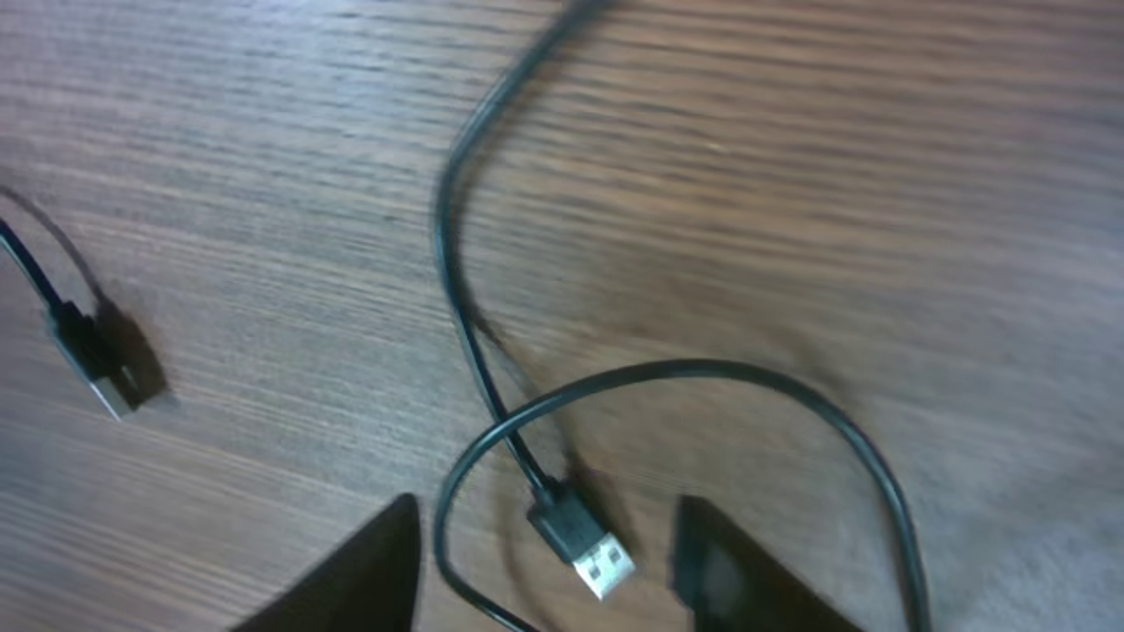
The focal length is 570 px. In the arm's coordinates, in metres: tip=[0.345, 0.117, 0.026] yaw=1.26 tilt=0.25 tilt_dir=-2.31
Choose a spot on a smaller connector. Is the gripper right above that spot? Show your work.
Smaller connector: at (106, 359)
Going straight down, the gripper lands at: (593, 417)
Offset right in the image ≈ -0.136 m
Offset up in the image ≈ 0.001 m
Image right, in the arm's axes = (cos(yaw), sin(yaw)) = (cos(1.26), sin(1.26)) = (0.306, 0.952)
Image up, in the arm's axes = (-sin(yaw), cos(yaw)) = (-0.952, 0.306)
Move = offset right · image right + offset up · image up = -0.136 · (0.306, 0.952) + 0.001 · (-0.952, 0.306) = (-0.043, -0.129) m
Target = tip + move = (0.345, 0.117) + (-0.043, -0.129) = (0.302, -0.012) m
Length of the move = √((-0.043)² + (-0.129)²) = 0.136 m
Lined up (within 0.02 m)? 0.136 ≥ 0.02, so no
